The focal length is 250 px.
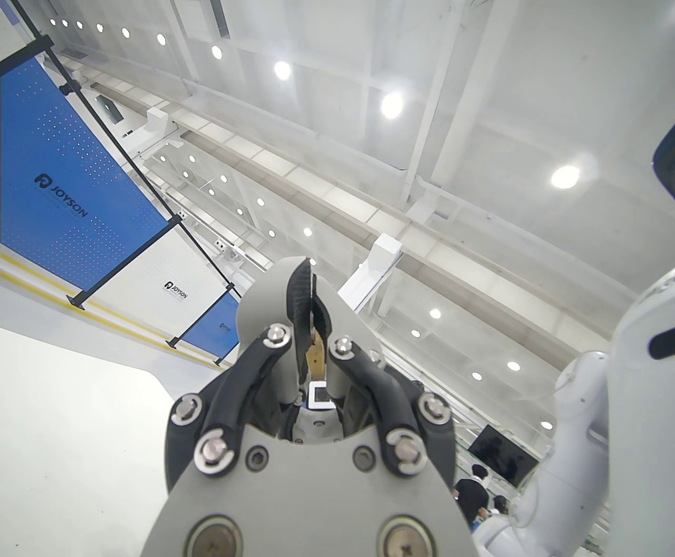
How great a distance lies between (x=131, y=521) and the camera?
0.275 metres

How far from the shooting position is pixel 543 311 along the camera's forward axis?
17.543ft

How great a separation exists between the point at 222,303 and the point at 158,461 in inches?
135.56

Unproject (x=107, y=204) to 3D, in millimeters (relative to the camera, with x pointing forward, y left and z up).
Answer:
(1860, 1625, 590)

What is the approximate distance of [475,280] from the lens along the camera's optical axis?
5771mm

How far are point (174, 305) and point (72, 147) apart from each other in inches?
74.57

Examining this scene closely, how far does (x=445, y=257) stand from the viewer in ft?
19.890

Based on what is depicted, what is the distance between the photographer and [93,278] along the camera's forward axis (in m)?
2.065

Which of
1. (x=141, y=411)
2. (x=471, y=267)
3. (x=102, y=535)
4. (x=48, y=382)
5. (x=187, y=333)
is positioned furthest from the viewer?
(x=471, y=267)

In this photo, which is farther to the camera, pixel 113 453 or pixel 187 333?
pixel 187 333

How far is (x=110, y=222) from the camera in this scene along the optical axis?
194.5cm

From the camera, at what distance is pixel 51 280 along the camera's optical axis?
71.13 inches

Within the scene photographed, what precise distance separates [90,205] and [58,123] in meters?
0.570

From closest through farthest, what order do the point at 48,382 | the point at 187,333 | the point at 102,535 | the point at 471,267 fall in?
the point at 102,535, the point at 48,382, the point at 187,333, the point at 471,267

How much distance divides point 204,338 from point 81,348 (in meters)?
2.248

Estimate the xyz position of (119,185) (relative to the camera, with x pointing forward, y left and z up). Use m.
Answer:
(1.858, 1.527, 0.733)

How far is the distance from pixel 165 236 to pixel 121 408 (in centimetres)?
235.2

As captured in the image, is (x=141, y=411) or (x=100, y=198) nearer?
(x=141, y=411)

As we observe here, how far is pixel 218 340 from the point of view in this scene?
162.06 inches

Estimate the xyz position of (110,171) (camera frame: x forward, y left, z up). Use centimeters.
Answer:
(175.1, 152.1, 80.5)

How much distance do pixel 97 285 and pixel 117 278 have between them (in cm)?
16.3

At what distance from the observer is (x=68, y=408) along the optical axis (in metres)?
0.342

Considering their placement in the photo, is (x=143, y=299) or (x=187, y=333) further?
(x=187, y=333)
